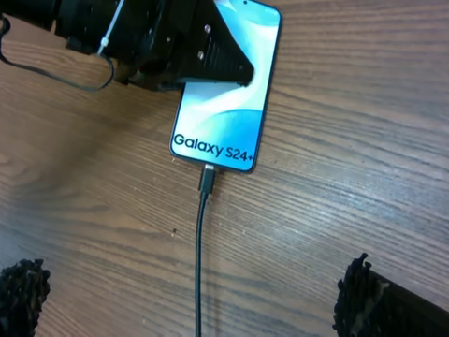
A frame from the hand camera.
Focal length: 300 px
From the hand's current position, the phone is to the right.
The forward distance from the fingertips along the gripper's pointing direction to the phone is 20 cm.
